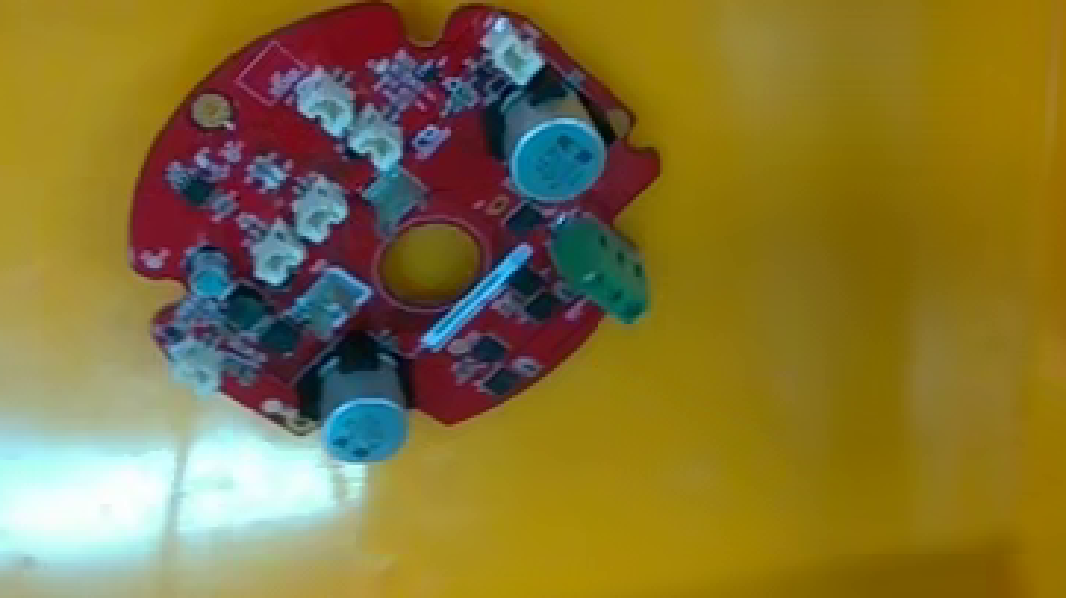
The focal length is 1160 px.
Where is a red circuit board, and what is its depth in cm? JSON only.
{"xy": [239, 154], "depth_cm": 19.7}
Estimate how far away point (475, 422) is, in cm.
23.6
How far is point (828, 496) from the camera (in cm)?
25.4
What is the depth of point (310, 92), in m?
0.190
